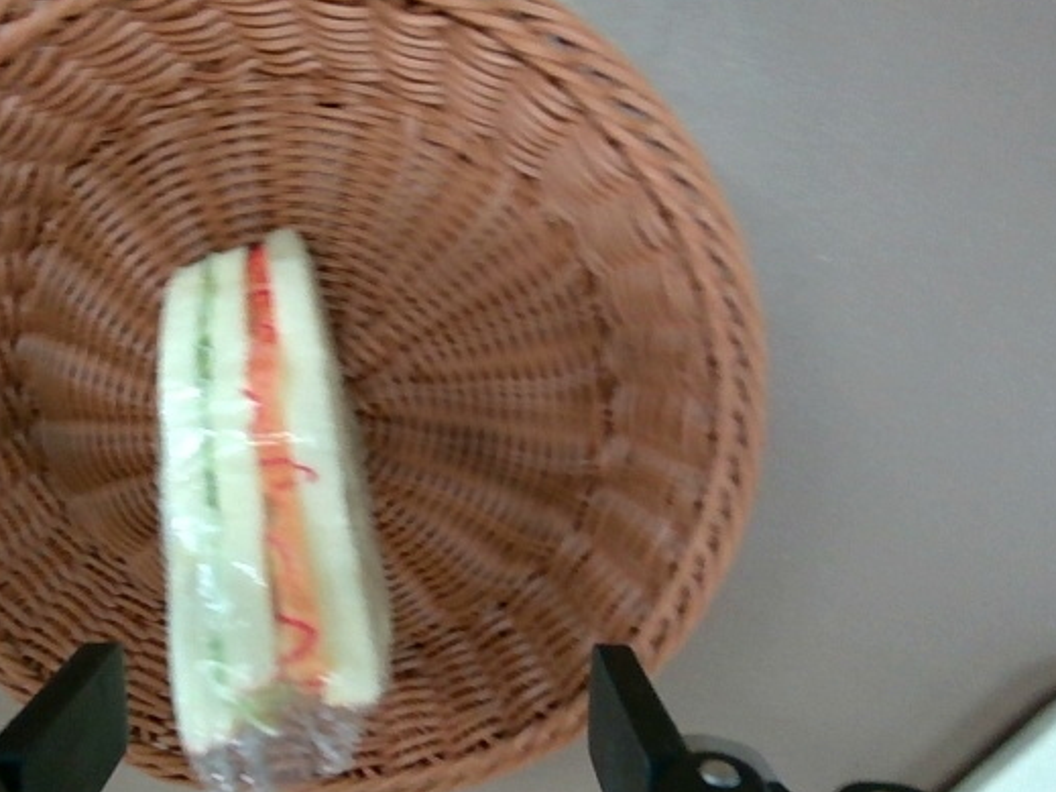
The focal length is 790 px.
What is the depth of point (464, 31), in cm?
21.2
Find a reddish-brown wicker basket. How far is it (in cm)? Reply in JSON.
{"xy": [662, 231], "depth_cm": 22.5}
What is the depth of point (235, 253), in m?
0.256
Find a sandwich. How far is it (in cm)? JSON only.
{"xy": [265, 514], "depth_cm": 20.9}
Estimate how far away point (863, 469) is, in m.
0.289
